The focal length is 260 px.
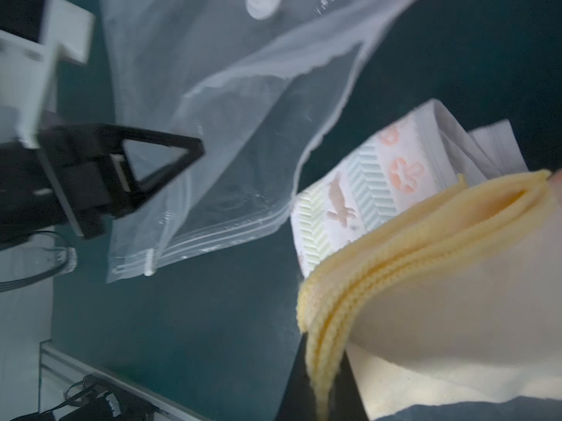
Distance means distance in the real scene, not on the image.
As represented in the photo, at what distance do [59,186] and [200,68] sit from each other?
0.912 ft

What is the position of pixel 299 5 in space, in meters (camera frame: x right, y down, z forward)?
(0.023, -0.222, 0.294)

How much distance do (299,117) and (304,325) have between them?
24.3 centimetres

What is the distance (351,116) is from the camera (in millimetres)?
256

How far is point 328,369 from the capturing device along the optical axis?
71 mm

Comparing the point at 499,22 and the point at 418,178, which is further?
the point at 499,22

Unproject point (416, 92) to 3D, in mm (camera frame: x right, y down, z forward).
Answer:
(125, -101, 222)

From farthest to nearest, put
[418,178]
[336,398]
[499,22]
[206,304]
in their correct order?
[206,304]
[499,22]
[418,178]
[336,398]

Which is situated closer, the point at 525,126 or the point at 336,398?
the point at 336,398

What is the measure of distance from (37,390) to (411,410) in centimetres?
78.8

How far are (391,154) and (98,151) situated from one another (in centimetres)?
19.7

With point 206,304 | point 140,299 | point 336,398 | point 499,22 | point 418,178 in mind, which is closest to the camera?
point 336,398

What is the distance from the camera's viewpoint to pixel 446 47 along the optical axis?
0.687ft

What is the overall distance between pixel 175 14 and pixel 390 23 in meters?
0.352

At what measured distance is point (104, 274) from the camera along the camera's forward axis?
51.5cm

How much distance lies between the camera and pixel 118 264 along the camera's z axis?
490 mm

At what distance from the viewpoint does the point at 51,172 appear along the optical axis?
6.89 inches

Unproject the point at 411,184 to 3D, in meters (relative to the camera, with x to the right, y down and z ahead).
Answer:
(0.086, -0.016, 0.161)

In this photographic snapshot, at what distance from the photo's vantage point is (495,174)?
178mm

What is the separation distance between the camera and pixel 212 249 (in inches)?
14.28

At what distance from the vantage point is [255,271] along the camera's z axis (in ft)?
1.049

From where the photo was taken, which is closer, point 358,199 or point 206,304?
point 358,199

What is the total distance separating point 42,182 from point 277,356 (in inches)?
10.02
